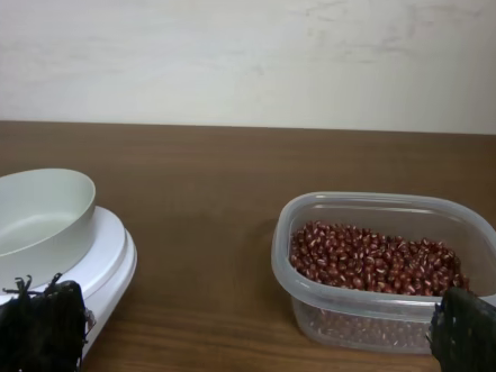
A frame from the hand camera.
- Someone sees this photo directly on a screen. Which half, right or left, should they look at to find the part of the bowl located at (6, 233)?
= left
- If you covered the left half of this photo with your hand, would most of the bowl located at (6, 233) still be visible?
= no
